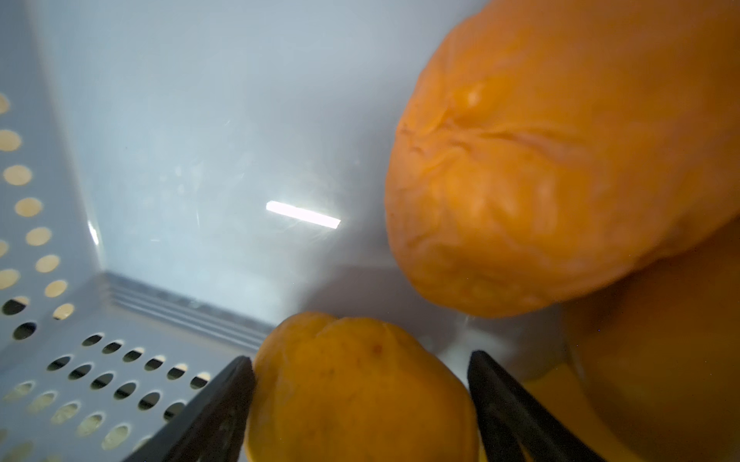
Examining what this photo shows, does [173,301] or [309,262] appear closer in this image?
[309,262]

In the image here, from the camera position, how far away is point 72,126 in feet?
0.420

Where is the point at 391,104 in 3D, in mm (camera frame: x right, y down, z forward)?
(11, -38, 91)

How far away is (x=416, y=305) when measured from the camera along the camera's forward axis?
0.114 metres

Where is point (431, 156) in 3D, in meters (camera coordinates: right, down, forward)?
(0.017, -0.015, 0.061)

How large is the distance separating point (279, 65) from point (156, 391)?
157 millimetres

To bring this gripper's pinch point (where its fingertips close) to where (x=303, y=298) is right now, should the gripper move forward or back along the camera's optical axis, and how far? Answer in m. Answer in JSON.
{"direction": "forward", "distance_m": 0.034}

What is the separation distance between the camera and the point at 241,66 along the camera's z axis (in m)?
0.099

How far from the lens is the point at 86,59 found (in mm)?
115

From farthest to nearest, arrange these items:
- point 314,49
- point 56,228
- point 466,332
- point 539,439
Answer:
point 56,228 > point 466,332 > point 314,49 > point 539,439

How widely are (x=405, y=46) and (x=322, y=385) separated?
0.102 metres

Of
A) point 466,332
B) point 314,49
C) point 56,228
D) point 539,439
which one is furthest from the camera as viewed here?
point 56,228

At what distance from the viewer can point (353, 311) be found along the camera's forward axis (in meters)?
0.124

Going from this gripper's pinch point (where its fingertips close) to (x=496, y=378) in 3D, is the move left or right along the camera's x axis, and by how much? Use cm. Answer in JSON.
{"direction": "right", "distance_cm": 4.0}

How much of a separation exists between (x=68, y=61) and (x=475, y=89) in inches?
6.86

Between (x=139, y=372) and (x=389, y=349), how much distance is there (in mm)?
143

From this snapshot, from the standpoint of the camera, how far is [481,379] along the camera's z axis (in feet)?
0.284

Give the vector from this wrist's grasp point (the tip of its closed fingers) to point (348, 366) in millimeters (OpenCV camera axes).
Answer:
(-4, -10, -17)

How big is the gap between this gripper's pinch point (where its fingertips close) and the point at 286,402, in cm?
2.9

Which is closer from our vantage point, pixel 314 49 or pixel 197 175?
pixel 314 49

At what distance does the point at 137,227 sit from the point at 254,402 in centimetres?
11.4

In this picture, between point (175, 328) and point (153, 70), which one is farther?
point (175, 328)

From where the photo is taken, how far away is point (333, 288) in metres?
0.123

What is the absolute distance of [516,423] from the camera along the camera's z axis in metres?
0.069

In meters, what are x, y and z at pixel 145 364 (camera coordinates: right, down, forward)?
(-0.117, 0.072, 0.141)

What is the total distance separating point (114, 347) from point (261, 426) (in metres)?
0.133

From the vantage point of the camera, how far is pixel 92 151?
13.0 cm
